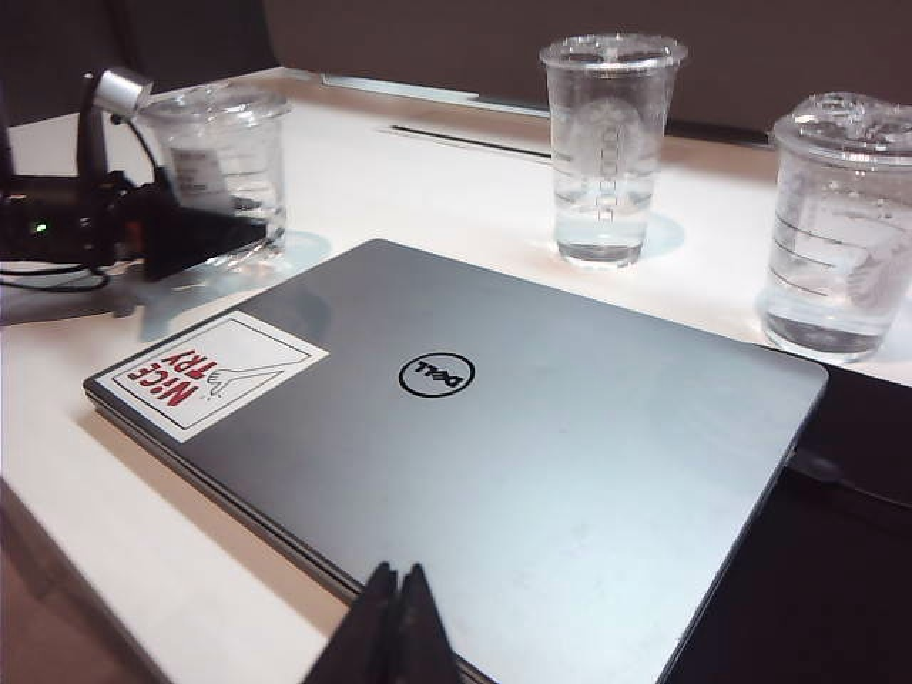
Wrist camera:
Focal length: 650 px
How far forward must the end effector still travel before its fingertips draw level with the silver laptop at column 572, row 455? Answer in a sentence. -> Looking down the gripper's axis, the fingertips are behind the silver laptop at column 572, row 455 by 15.3 cm.
How much up-down offset separates the cup at column 609, row 81 from the TCP's approach line in the tool frame? Answer in a sentence. -> In the gripper frame, the vertical correction needed to align with the cup at column 609, row 81 is 0.8 cm up.
What side-to-side motion aligns the claw with the cup at column 609, row 81? Answer in a sentence. -> The lateral offset of the cup at column 609, row 81 from the gripper fingertips is 9.0 cm to the right.
What is the projected distance from the fingertips to the cup at column 609, row 81 along the approach direction? Answer in a sentence. -> In the pointing direction, the distance still to close between the jaws and the cup at column 609, row 81 is 36.3 cm.
Gripper needs to go left or right to reach the silver laptop at column 572, row 455? Answer in a sentence. -> To bring the tool in line with the silver laptop at column 572, row 455, nudge it right.
